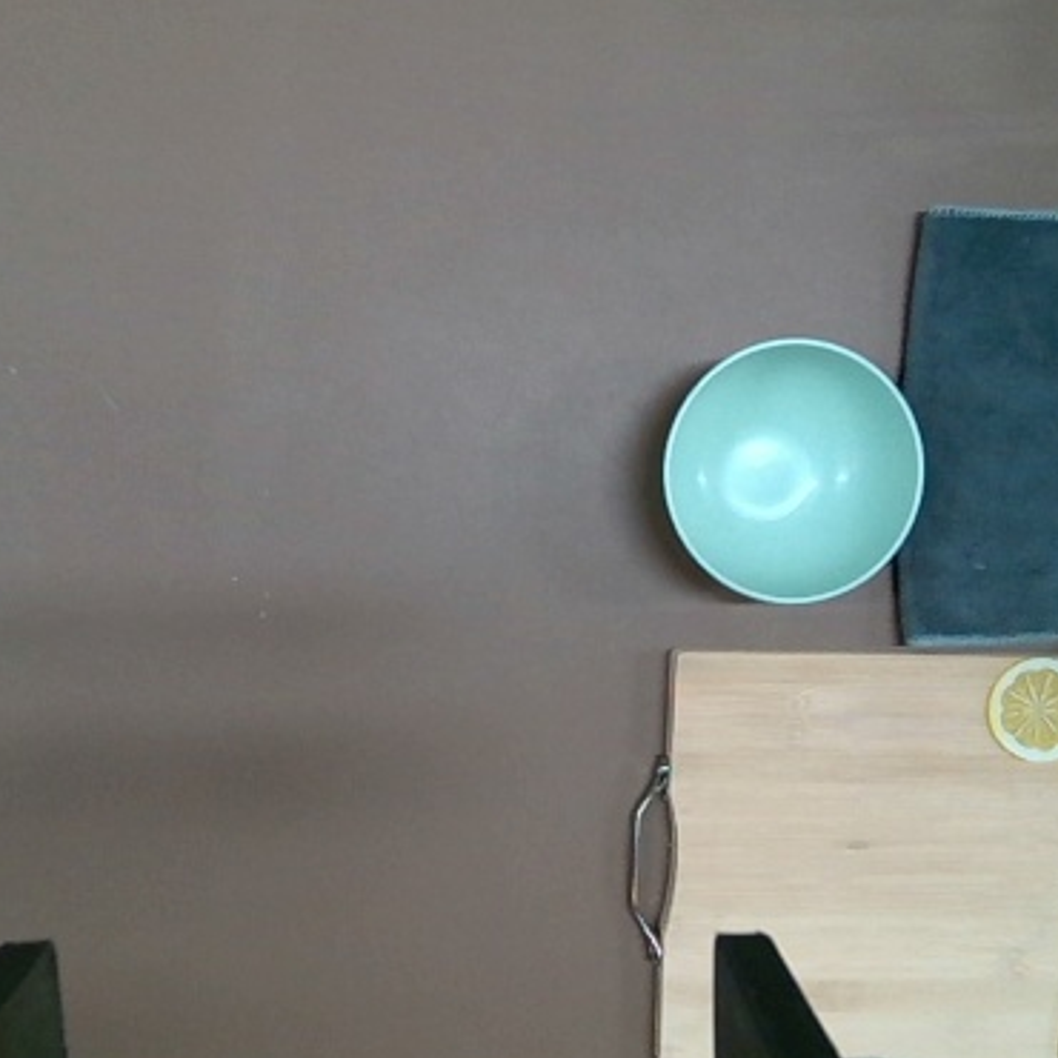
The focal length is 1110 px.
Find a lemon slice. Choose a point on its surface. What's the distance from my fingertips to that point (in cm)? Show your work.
Where the fingertips would meet: at (391, 953), depth ≈ 16.4 cm
Lemon slice: at (1039, 710), depth ≈ 60.8 cm
Ahead = object depth − fingertip depth = 60.8 − 16.4 = 44.4 cm
Right of the fingertips ≈ 32.9 cm
Down from the fingertips ≈ 2.9 cm
Total distance = √(ahead² + right² + down²) = √(44.4² + 32.9² + 2.9²) = 55.3 cm
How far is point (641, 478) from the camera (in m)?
0.61
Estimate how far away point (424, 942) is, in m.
0.62
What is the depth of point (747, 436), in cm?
59.5
